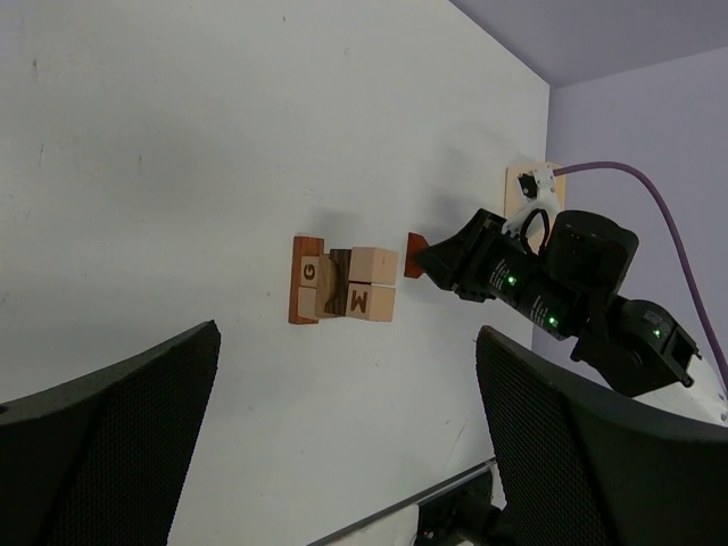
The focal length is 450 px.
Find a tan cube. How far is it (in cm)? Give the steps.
Position in the image: (370, 302)
Opposite edges: (347, 300), (394, 305)
Span in pixels = √((394 - 347)² + (305 - 300)²) = 47 px
Real span ≈ 4.2 cm
Depth = focal length × real span / span in pixels = 450 × 4.2 / 47 = 40.2 cm
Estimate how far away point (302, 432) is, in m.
0.479
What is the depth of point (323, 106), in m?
0.473
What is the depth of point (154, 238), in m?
0.360
